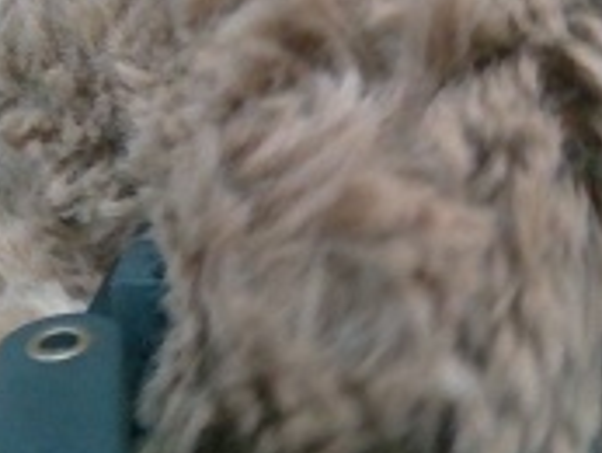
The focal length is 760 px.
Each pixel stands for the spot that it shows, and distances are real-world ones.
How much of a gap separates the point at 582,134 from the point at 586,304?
1.6 centimetres

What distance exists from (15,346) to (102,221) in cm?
2.5

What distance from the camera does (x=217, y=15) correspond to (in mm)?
83

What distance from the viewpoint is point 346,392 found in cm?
7.0

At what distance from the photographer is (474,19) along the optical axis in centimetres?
7.3

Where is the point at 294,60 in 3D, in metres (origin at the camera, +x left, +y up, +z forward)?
(0.001, 0.017, 0.077)

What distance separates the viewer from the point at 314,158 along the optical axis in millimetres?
73

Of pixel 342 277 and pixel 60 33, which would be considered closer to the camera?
pixel 342 277

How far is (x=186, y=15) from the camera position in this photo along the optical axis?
3.37 inches

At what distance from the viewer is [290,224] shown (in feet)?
0.24

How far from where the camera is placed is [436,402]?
6.8cm

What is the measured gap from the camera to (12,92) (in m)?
0.10

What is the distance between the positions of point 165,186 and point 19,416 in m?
0.03

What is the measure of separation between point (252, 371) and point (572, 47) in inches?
1.71

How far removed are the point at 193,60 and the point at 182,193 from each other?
0.02 m

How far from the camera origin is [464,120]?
0.07 metres

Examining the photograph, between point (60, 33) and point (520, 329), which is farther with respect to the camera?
point (60, 33)

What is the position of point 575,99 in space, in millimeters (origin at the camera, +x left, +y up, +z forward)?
(-27, 12, 72)

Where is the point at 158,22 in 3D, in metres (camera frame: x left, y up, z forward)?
(0.017, 0.024, 0.088)
